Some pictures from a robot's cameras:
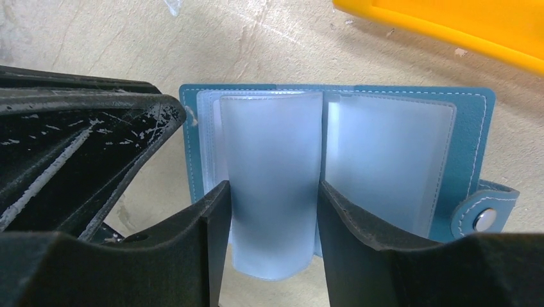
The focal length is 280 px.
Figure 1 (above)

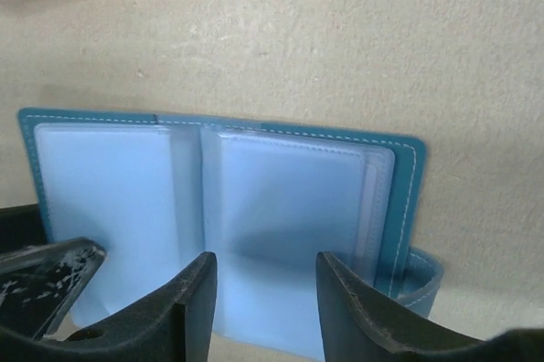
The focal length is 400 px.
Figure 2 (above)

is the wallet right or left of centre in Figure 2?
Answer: Left.
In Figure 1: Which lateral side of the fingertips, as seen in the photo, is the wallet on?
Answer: Right.
